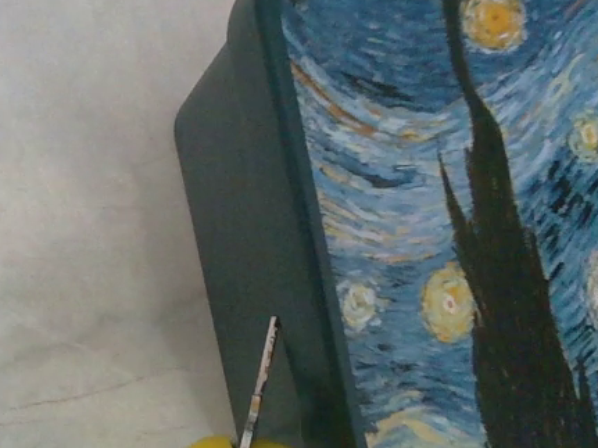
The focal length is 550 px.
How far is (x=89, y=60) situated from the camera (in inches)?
5.50

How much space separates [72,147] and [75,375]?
0.06 m

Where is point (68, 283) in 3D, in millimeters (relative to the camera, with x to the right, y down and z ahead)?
(-58, 15, 132)

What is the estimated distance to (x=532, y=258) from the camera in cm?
9.3

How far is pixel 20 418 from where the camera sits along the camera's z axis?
0.406 feet

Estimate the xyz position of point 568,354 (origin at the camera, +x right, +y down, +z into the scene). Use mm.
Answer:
(45, 22, 95)

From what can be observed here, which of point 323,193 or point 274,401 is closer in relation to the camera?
point 323,193

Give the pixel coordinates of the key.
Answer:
(255, 397)

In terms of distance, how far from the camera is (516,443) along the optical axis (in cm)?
8.9

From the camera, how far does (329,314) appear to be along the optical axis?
0.253ft

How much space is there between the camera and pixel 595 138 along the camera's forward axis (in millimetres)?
101

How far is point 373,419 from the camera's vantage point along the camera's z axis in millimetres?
78

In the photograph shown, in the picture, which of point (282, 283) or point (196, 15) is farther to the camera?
point (196, 15)

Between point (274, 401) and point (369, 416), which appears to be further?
point (274, 401)

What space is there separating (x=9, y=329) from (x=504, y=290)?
11.0cm

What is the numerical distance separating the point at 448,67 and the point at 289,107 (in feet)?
0.09

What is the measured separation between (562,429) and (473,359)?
0.02 meters

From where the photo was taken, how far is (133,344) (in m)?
0.14
